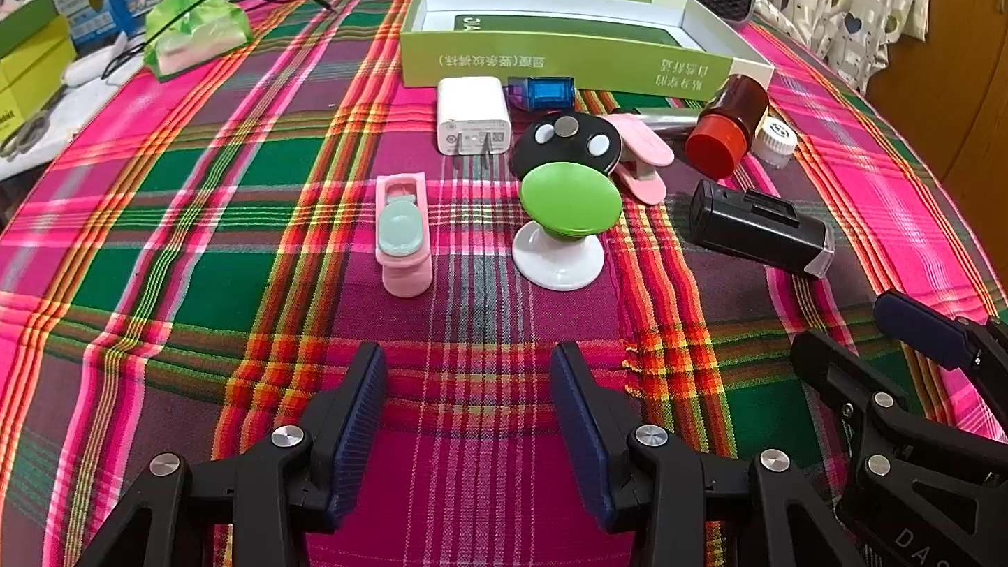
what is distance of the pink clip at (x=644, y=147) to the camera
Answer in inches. Somewhere near 6.4 in.
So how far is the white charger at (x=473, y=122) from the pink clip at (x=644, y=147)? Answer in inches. Straight line: 2.9 in.
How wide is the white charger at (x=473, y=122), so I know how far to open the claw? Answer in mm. Best guess: 31 mm.
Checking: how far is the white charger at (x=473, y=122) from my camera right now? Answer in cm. It's about 18.1 cm away.
